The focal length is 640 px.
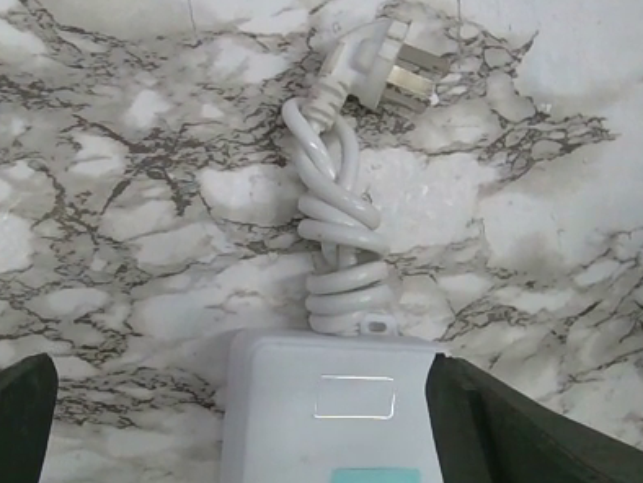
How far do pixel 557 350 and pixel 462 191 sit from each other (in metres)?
0.082

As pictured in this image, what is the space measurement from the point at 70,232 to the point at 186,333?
0.177ft

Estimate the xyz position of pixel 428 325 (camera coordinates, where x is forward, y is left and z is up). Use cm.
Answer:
(26.2, -4.3, -3.4)

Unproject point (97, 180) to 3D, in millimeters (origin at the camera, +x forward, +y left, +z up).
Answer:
(220, 79, 21)

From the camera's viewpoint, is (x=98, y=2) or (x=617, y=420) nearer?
(x=98, y=2)

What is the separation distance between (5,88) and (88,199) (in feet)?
0.149

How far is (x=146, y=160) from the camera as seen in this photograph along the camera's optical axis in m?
0.226

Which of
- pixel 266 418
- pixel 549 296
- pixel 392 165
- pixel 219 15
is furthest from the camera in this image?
pixel 549 296

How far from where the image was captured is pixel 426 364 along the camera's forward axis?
8.90 inches

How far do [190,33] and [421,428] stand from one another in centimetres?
16.4

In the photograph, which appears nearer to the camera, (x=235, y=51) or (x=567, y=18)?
(x=235, y=51)

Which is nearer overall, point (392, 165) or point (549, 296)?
point (392, 165)

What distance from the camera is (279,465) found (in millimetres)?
207

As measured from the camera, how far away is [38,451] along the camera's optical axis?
0.131m

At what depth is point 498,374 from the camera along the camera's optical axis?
0.272m

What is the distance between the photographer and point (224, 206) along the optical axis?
0.235m

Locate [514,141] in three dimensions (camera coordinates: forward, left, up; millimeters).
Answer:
(278, -80, 41)

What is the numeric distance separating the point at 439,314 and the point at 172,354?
10.9 centimetres

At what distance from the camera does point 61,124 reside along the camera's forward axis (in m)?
0.217

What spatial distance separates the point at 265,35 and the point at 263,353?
11.9 cm

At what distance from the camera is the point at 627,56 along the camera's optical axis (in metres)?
0.299

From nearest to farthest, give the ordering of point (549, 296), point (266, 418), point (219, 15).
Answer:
point (266, 418)
point (219, 15)
point (549, 296)

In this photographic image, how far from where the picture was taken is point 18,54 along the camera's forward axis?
21.4 cm
